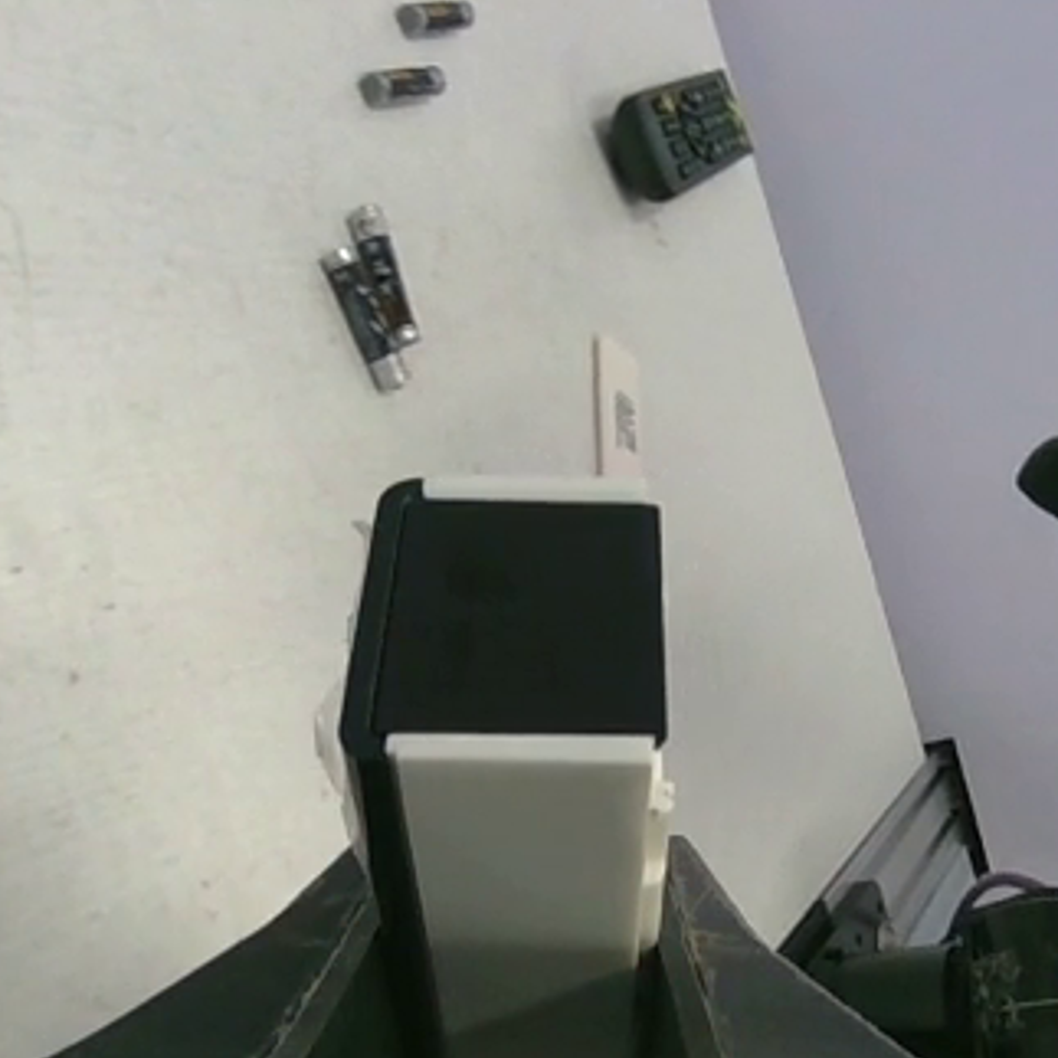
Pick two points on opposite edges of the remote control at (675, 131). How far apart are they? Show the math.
True size ~ 4.5 cm
Edges: (660, 85), (693, 185)
Size in pixels = sqrt((693 - 660)**2 + (185 - 85)**2) = 105 px
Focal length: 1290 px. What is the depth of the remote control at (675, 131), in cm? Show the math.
Depth = focal length * true size / size in pixels = 1290 * 4.5 / 105 = 55.3 cm
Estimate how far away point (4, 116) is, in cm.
28.7
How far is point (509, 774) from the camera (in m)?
0.09
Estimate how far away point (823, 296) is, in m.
0.78
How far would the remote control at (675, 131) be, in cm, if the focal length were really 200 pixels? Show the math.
Depth = focal length * true size / size in pixels = 200 * 4.5 / 105 = 8.6 cm
